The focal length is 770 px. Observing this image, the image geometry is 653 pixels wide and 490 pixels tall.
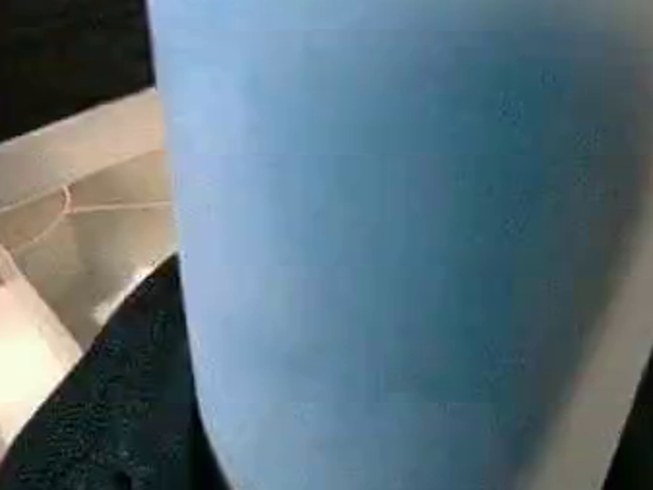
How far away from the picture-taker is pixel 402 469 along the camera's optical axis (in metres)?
0.06

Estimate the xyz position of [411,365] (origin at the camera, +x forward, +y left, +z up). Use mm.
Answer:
(56, -6, -9)

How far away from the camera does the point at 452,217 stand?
0.05 metres

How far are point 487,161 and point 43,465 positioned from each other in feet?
0.16

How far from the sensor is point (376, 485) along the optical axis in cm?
6.3

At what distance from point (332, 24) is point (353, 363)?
2.5 cm

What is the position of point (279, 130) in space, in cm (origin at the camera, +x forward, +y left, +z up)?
(5.1, 0.3, 0.8)

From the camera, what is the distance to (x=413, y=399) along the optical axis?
5.8 cm

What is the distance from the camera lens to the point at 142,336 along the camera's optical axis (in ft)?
0.27

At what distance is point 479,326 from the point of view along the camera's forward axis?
0.05 m

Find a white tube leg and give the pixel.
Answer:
(462, 138)

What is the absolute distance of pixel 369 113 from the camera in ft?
0.16

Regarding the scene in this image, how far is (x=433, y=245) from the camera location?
0.05 m

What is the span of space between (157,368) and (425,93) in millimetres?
45
